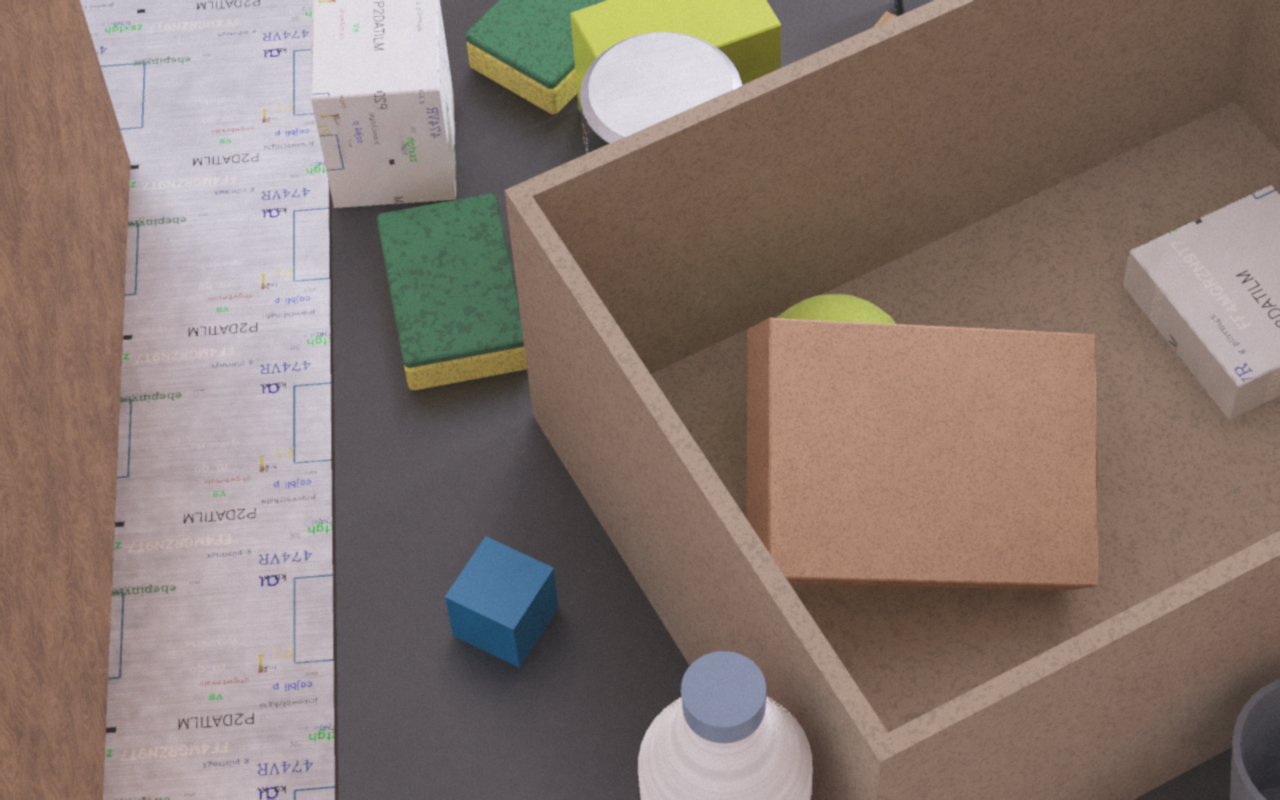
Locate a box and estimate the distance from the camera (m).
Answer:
(1219, 298), 1.221 m

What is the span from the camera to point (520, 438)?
4.035ft

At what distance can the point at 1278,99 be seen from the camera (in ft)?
4.210

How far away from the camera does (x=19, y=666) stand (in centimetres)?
165.8

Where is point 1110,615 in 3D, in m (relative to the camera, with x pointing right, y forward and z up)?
(0.207, 1.163, -0.095)

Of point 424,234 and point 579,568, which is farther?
point 424,234

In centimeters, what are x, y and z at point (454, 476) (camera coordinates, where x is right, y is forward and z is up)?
(-8.6, 121.9, -3.5)

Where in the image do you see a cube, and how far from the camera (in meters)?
(502, 601), 1.142 meters

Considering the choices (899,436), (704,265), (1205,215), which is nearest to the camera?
(899,436)

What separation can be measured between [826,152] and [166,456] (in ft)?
3.236

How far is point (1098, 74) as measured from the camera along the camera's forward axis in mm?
1240

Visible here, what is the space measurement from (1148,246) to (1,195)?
0.811 meters

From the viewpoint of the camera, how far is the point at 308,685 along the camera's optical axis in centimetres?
192.5

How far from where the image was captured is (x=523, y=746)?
3.745 feet

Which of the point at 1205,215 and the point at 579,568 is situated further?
the point at 1205,215

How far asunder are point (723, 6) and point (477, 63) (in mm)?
144

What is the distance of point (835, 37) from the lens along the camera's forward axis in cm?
136.0

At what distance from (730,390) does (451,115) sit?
210 millimetres

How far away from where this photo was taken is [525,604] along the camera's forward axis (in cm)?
114.1
